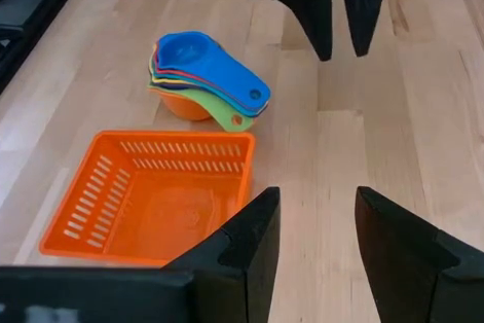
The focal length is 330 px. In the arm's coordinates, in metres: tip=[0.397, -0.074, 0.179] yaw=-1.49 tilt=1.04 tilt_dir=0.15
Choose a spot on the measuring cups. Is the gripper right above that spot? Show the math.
Measuring cups: at (206, 80)
Spot straight below the gripper: (325, 317)
Gap right in the image ~ -0.098 m
Gap up in the image ~ 0.188 m
Image right, in the arm's axes = (cos(yaw), sin(yaw)) = (cos(-1.49), sin(-1.49)) = (0.081, -0.997)
Image up, in the arm's axes = (-sin(yaw), cos(yaw)) = (0.997, 0.081)
Move = gap right * image right + gap up * image up = -0.098 * (0.081, -0.997) + 0.188 * (0.997, 0.081) = (0.179, 0.113) m
Goal = tip + move = (0.397, -0.074) + (0.179, 0.113) = (0.576, 0.039) m
Length of the move = sqrt(0.179**2 + 0.113**2) = 0.212 m
Lined up (within 0.02 m)? 0.212 >= 0.02, so no
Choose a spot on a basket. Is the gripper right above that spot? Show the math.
Basket: at (150, 194)
Spot straight below the gripper: (325, 317)
Gap right in the image ~ -0.164 m
Gap up in the image ~ 0.110 m
Image right, in the arm's axes = (cos(yaw), sin(yaw)) = (cos(-1.49), sin(-1.49)) = (0.081, -0.997)
Image up, in the arm's axes = (-sin(yaw), cos(yaw)) = (0.997, 0.081)
Move = gap right * image right + gap up * image up = -0.164 * (0.081, -0.997) + 0.110 * (0.997, 0.081) = (0.096, 0.172) m
Goal = tip + move = (0.397, -0.074) + (0.096, 0.172) = (0.493, 0.098) m
Length of the move = sqrt(0.096**2 + 0.172**2) = 0.197 m
Lined up (within 0.02 m)? 0.197 >= 0.02, so no
